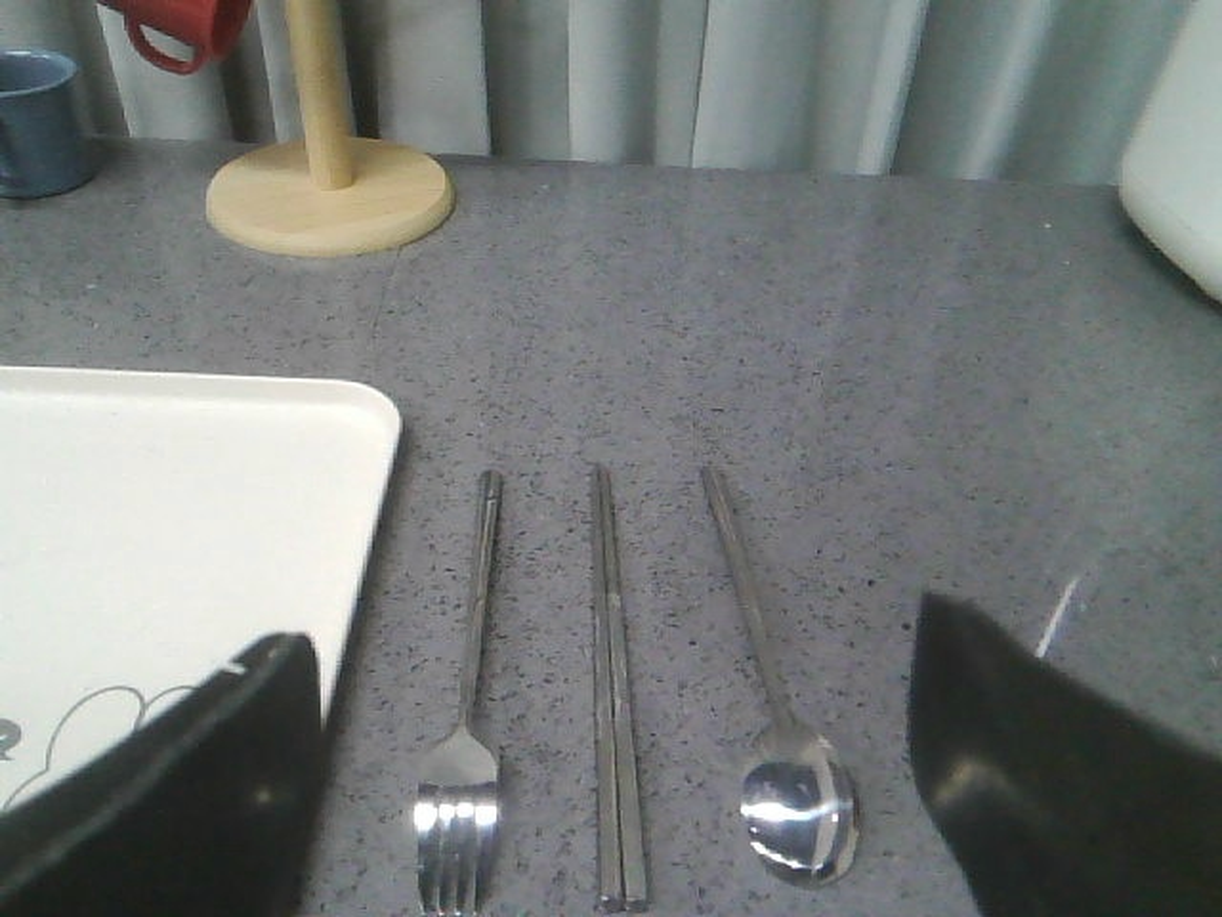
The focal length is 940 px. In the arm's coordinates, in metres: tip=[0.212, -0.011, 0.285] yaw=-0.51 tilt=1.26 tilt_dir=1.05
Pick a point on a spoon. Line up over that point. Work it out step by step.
Spoon: at (799, 807)
Where the gripper would land: below the picture
Gap right in the picture ≈ 0.059 m
Gap up in the picture ≈ 0.090 m
Picture right, in the arm's axes = (cos(yaw), sin(yaw)) = (cos(-0.51), sin(-0.51)) = (0.873, -0.488)
Picture up, in the arm's axes = (-sin(yaw), cos(yaw)) = (0.488, 0.873)
Move = gap right × picture right + gap up × picture up = 0.059 × (0.873, -0.488) + 0.090 × (0.488, 0.873) = (0.095, 0.050) m
Goal = tip + move = (0.212, -0.011) + (0.095, 0.050) = (0.307, 0.039) m
Distance to move = √(0.095² + 0.050²) = 0.107 m
Lined up before moving (within 0.02 m)? 0.107 ≥ 0.02, so no
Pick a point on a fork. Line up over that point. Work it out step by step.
Fork: at (455, 812)
Where the gripper would land: below the picture
Gap right in the picture ≈ -0.048 m
Gap up in the picture ≈ 0.081 m
Picture right, in the arm's axes = (cos(yaw), sin(yaw)) = (cos(-0.51), sin(-0.51)) = (0.873, -0.488)
Picture up, in the arm's axes = (-sin(yaw), cos(yaw)) = (0.488, 0.873)
Move = gap right × picture right + gap up × picture up = -0.048 × (0.873, -0.488) + 0.081 × (0.488, 0.873) = (-0.002, 0.094) m
Goal = tip + move = (0.212, -0.011) + (-0.002, 0.094) = (0.210, 0.083) m
Distance to move = √((-0.002)² + 0.094²) = 0.094 m
Lined up before moving (within 0.02 m)? 0.094 ≥ 0.02, so no
